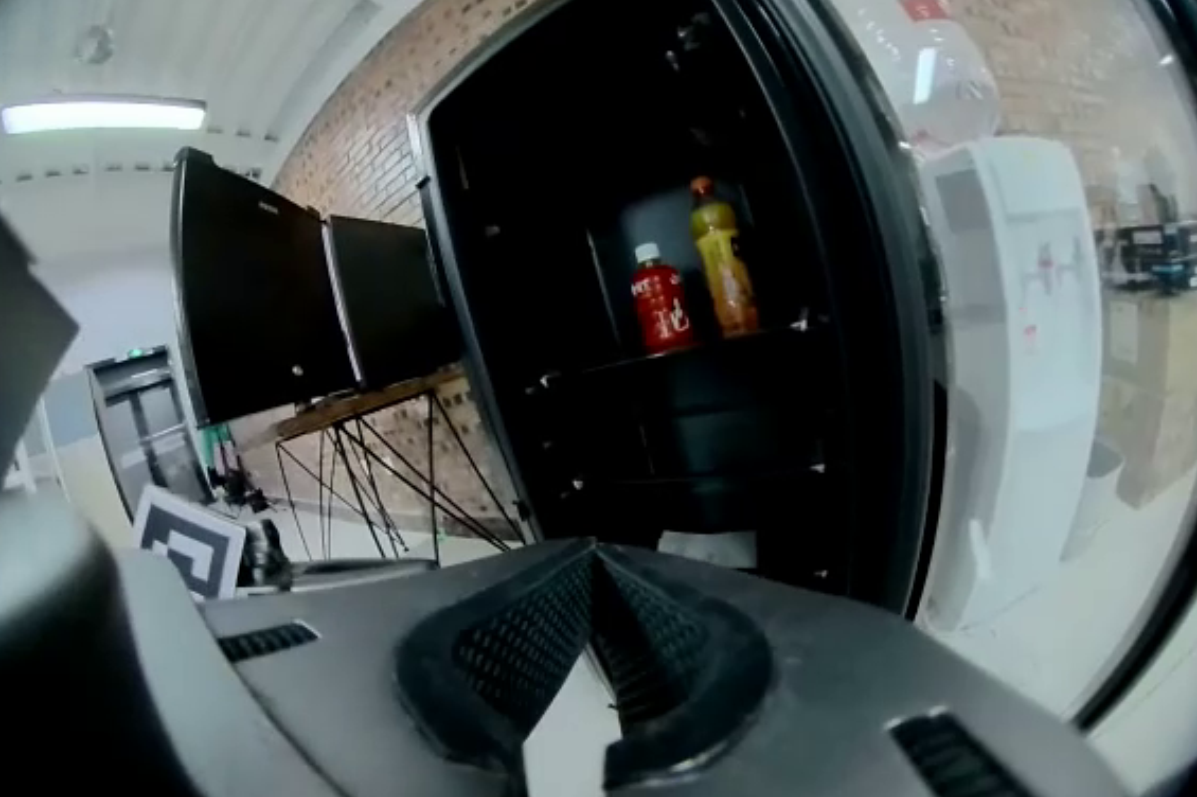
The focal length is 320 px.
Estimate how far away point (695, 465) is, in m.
0.604
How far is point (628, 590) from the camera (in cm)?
8.5
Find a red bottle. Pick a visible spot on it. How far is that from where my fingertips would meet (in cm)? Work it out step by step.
Where the fingertips would meet: pixel (591, 529), depth: about 10.7 cm
Red bottle: pixel (657, 289), depth: about 40.9 cm
Forward = object depth - fingertip depth = 40.9 - 10.7 = 30.2 cm
Right of the fingertips: about 6.8 cm
Down from the fingertips: about -17.0 cm
Distance = sqrt(forward^2 + right^2 + down^2) = sqrt(30.2^2 + 6.8^2 + (-17.0)^2) = 35.3 cm
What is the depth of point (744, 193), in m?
0.436
